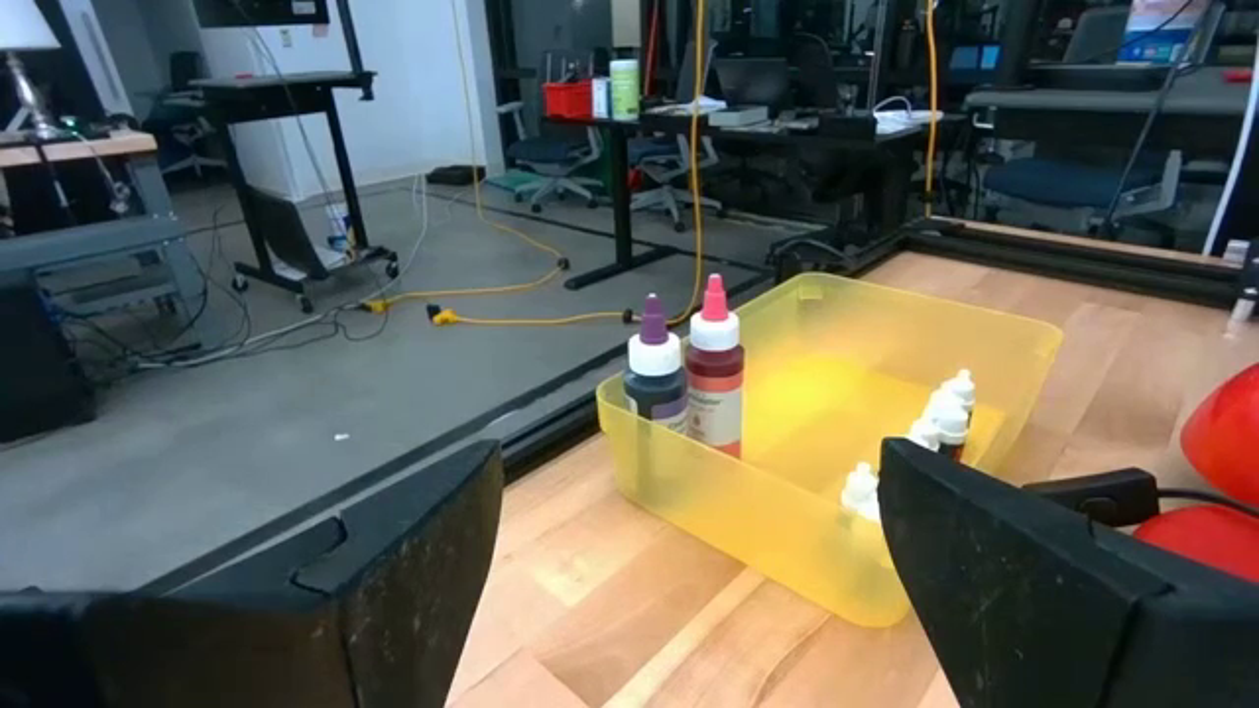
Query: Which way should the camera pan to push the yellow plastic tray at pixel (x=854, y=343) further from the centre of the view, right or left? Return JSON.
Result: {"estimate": "left"}
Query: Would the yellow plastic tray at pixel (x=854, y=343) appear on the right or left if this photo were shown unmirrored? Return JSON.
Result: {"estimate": "right"}
